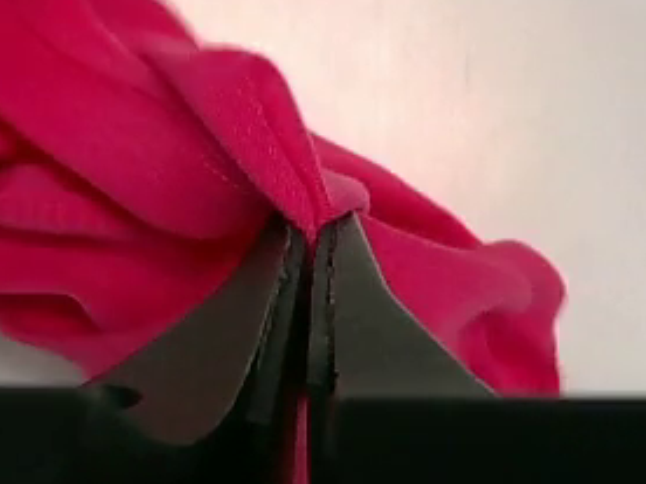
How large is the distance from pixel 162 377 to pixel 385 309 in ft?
0.094

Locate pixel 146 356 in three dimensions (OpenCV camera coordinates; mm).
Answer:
(-17, 11, 90)

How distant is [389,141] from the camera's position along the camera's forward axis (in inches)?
12.25

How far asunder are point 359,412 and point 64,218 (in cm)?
15.9

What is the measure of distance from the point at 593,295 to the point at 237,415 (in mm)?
269

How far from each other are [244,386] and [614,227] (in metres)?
0.266

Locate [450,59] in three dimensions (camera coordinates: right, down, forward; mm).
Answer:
(44, -64, 314)

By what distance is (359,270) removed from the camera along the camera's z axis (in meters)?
0.116

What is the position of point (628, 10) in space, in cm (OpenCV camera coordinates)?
(11.1, -8.4, 32.3)

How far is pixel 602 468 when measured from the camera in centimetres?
3.3

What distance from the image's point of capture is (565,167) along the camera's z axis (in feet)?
1.051

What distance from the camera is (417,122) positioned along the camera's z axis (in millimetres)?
312

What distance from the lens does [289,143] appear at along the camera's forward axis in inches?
6.06

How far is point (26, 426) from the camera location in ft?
0.114

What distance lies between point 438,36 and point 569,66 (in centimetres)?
4.9

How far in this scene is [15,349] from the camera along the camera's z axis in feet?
0.956

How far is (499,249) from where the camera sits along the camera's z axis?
1.007ft
